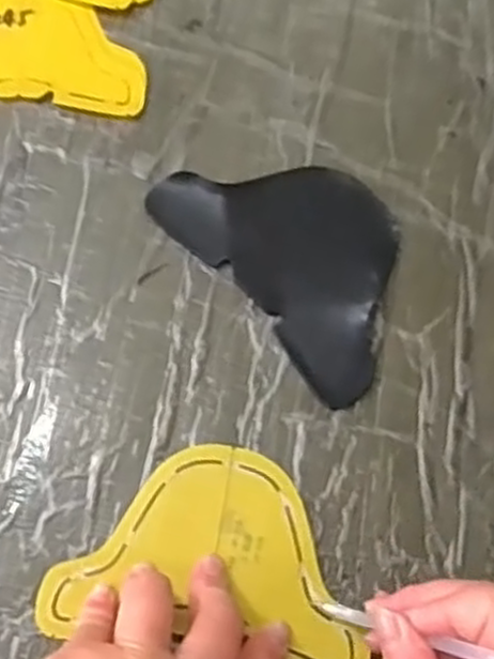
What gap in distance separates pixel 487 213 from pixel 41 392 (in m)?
0.240

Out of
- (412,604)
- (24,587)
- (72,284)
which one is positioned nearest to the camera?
(412,604)

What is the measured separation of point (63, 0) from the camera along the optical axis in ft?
1.462

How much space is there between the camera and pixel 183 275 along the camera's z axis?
1.341 ft

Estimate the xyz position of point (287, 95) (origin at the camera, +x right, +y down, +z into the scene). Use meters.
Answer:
(0.020, -0.123, 0.447)

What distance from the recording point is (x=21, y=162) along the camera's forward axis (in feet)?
1.375

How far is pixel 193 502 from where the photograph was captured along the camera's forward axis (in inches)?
14.61

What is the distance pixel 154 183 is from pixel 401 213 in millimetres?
126

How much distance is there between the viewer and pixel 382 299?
1.360 ft

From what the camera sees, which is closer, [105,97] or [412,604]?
[412,604]

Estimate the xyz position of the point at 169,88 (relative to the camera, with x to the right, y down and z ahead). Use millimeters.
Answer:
(-42, -126, 441)

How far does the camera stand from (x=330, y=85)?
0.452 m

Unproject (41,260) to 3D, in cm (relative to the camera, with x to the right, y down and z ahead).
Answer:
(-10.1, -3.4, 40.3)

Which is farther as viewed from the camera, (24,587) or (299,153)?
(299,153)

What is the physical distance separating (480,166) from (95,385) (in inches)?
8.98

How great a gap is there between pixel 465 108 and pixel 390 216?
7.8 centimetres

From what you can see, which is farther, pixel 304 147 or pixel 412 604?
pixel 304 147

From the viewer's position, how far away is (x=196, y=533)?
0.367 metres

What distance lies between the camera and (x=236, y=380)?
0.396m

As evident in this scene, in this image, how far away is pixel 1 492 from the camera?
365mm

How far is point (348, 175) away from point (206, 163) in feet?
0.238

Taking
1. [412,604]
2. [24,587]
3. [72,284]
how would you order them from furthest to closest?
1. [72,284]
2. [24,587]
3. [412,604]

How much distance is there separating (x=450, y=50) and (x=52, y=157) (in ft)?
0.724
